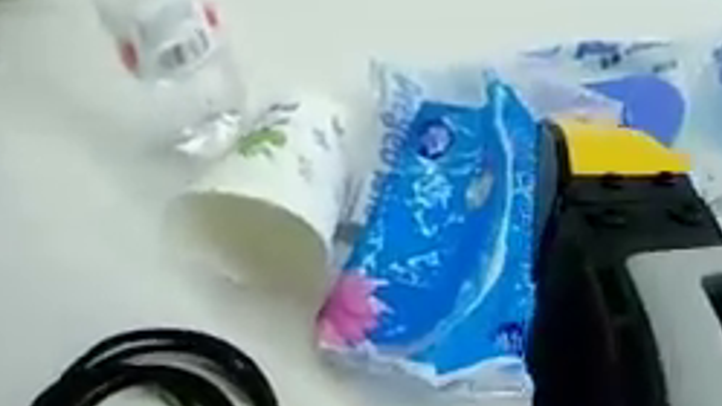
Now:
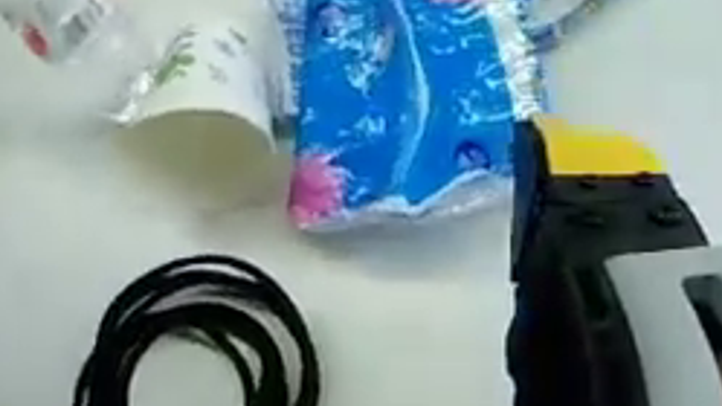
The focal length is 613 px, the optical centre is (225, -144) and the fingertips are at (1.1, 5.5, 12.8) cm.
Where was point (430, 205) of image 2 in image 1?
[454, 379]
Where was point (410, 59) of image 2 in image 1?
[498, 221]
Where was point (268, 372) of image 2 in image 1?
out of view
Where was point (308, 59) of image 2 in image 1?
[396, 172]
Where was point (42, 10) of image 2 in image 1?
[143, 30]
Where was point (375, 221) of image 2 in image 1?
[394, 374]
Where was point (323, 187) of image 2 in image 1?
[359, 312]
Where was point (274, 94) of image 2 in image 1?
[349, 197]
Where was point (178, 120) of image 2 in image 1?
[247, 205]
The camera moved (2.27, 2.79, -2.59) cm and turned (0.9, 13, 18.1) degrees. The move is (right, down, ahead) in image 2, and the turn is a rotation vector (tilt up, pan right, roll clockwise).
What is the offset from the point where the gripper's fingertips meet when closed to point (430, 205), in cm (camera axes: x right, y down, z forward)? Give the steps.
In image 1: (454, 379)
Lens distortion: too large to triangulate
Depth by eye ≈ 17.8 cm
Right of the camera ≈ 7.1 cm
Down from the camera ≈ 12.0 cm
From the fingertips = (right, down, depth) - fingertips = (7.1, 12.0, 17.8) - (1.1, 5.5, 12.8) = (6.0, 6.5, 5.0) cm
Would closing now pinch that exact spot? no
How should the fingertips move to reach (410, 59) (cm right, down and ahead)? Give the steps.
In image 1: (498, 221)
Lens distortion: too large to triangulate
Depth by eye ≈ 22.7 cm
Right of the camera ≈ 7.3 cm
Down from the camera ≈ 8.1 cm
From the fingertips = (right, down, depth) - fingertips = (7.3, 8.1, 22.7) - (1.1, 5.5, 12.8) = (6.2, 2.6, 9.9) cm
Would closing now pinch that exact spot? no
